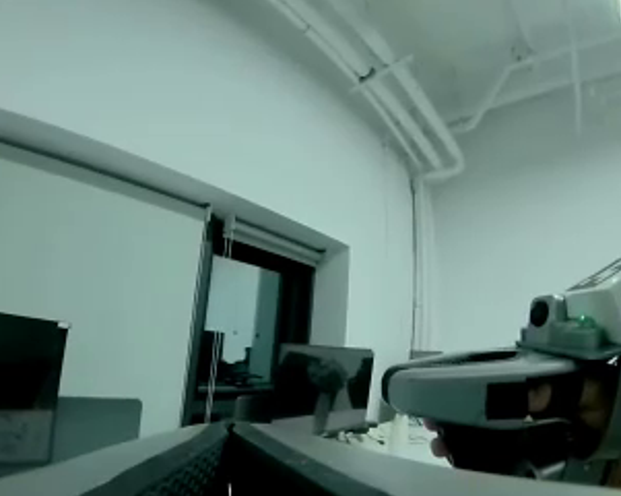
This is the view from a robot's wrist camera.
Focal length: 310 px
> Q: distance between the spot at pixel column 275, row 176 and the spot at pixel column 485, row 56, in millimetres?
2715 mm
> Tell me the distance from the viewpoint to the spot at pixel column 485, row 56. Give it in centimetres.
277.1 cm
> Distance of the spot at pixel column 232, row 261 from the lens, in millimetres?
1618 mm
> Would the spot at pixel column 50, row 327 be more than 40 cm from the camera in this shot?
Yes
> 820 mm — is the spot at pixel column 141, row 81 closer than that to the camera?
No
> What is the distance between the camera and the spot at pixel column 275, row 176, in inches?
61.4 in
